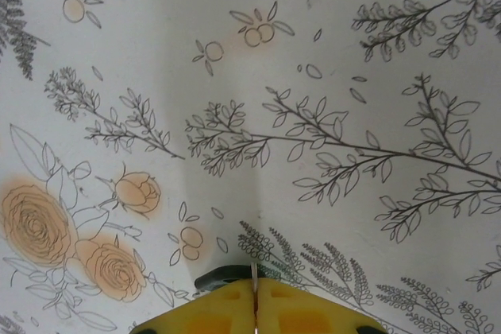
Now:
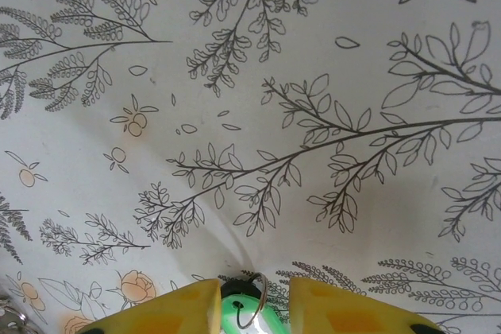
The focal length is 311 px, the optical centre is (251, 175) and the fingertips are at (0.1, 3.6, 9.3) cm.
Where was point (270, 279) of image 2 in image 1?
[292, 247]
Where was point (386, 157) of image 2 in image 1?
[473, 198]
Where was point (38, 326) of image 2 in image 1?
out of view
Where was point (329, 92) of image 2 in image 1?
[469, 119]
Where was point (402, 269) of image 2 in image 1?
[417, 291]
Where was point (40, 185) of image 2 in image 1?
[87, 28]
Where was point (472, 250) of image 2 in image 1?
[483, 302]
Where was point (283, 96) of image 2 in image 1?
[426, 98]
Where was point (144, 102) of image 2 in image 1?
[283, 17]
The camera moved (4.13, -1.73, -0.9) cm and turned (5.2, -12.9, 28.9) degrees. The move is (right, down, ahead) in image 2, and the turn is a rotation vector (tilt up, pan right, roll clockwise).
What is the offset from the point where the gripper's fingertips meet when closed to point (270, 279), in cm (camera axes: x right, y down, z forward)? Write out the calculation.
Match in image 1: (292, 247)
Lens distortion: small
Without the rotation = (292, 247) rotated by (-5.2, 12.9, -28.9) degrees = (406, 232)
Parallax in x = 406 − 270 = 136 px
Pixels from centre = 406 − 251 = 155 px
Depth = (focal length × move right − pixels from centre × move ahead) / parallax = (311 × 4.13 − 155 × (-0.9)) / 136 = (1284.43 − (-139.5)) / 136 = 1423.93 / 136 = 10.5 cm
Right of the camera = (x − centre x) × depth / focal length = (270 − 251) × 10.5 / 311 = 0.6 cm
Down from the camera = (y − centre y) × depth / focal length = (279 − 175) × 10.5 / 311 = 3.5 cm
Offset = (right, down, depth) − fingertips = (0.6, 3.5, 10.5) − (0.1, 3.6, 9.3) = (0.5, -0.1, 1.2) cm
If I closed now, would that point be between the fingertips? maybe
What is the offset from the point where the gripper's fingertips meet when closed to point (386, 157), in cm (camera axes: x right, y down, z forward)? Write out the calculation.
Match in image 1: (473, 198)
Lens distortion: small
Without the rotation = (473, 198) rotated by (-5.2, 12.9, -28.9) degrees = (582, 79)
Parallax in x = 582 − 386 = 196 px
Pixels from centre = 582 − 251 = 331 px
Depth = (focal length × move right − pixels from centre × move ahead) / parallax = (311 × 4.13 − 331 × (-0.9)) / 196 = (1284.43 − (-297.9)) / 196 = 1582.33 / 196 = 8.1 cm
Right of the camera = (x − centre x) × depth / focal length = (386 − 251) × 8.1 / 311 = 3.5 cm
Down from the camera = (y − centre y) × depth / focal length = (157 − 175) × 8.1 / 311 = -0.5 cm
Offset = (right, down, depth) − fingertips = (3.5, -0.5, 8.1) − (0.1, 3.6, 9.3) = (3.4, -4.1, -1.2) cm
If I closed now, would that point be between the fingertips? no
